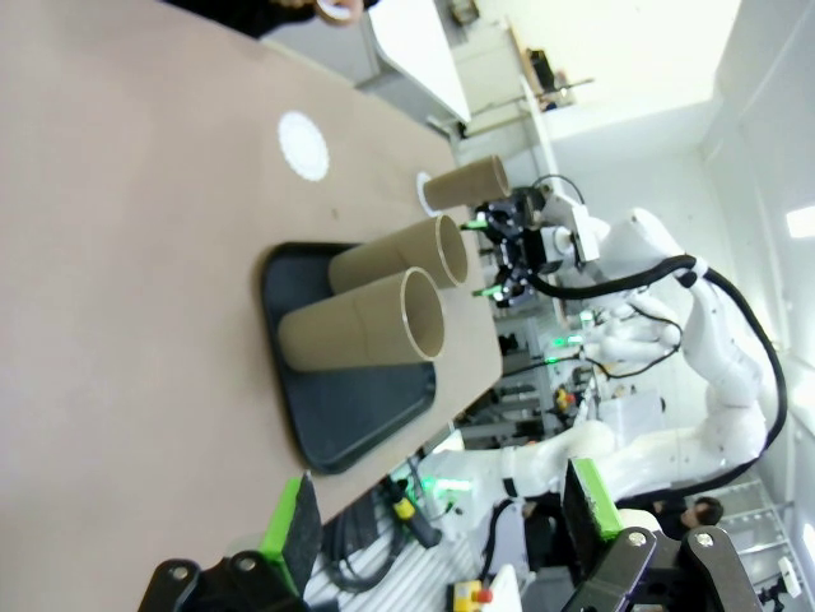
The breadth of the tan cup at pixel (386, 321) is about 7.3 centimeters.
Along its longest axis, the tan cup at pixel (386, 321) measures 16.9 centimeters.
